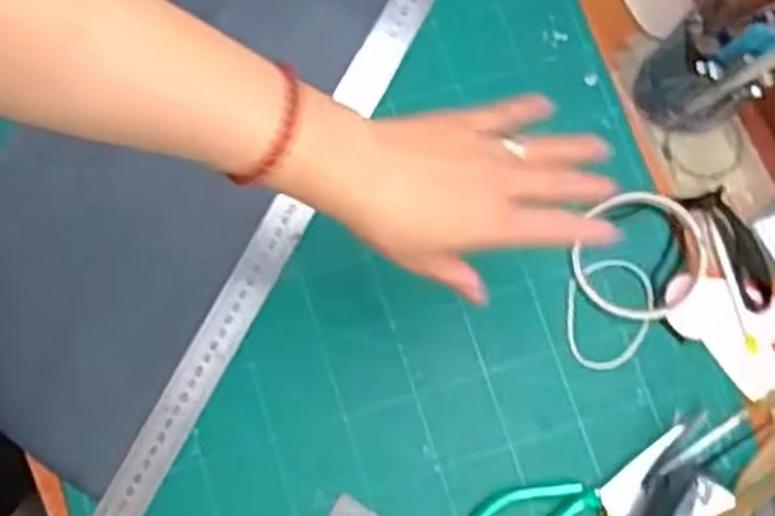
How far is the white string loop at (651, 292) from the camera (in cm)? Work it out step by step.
Edge pixels: (686, 206), (571, 355)
Physical size ≈ 13.0 cm
Size in the image = sqrt((686 - 571)^2 + (355 - 206)^2) = 188 px
Focal length ≈ 930 px
Depth = focal length * physical size / size in the image = 930 * 13.0 / 188 = 64.3 cm
